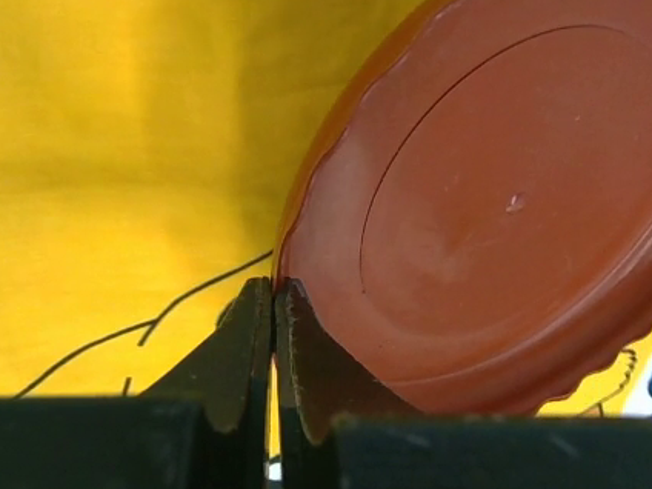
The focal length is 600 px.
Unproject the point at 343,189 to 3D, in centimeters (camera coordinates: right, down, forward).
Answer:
(0.4, -1.4, 15.1)

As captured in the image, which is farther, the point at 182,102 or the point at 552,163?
the point at 552,163

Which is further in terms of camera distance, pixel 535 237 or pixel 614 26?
pixel 535 237

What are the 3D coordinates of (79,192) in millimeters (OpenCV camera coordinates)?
(-70, -15, 164)

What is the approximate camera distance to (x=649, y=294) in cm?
22.0

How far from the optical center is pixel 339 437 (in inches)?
1.34

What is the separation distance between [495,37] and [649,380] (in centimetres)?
22.2

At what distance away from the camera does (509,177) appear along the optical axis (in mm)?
177

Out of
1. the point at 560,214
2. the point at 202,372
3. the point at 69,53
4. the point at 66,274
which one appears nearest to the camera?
the point at 202,372

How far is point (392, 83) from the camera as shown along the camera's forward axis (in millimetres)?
141

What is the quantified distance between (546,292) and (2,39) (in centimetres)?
18.3

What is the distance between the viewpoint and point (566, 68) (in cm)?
16.4

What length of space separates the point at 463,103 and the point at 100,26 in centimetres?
9.4

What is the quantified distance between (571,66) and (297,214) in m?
0.085

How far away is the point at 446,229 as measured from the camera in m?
0.177

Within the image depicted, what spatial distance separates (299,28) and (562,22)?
67mm

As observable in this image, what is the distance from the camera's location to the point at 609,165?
0.192 metres

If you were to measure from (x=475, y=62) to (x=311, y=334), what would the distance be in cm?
8.5

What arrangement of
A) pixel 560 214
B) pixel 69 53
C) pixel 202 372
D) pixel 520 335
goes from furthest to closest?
pixel 520 335 → pixel 560 214 → pixel 69 53 → pixel 202 372

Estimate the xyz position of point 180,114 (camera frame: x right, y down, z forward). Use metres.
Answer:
(-0.040, -0.036, 0.162)

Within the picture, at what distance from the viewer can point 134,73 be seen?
0.500 feet

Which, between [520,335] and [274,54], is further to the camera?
[520,335]

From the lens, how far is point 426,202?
0.169 m
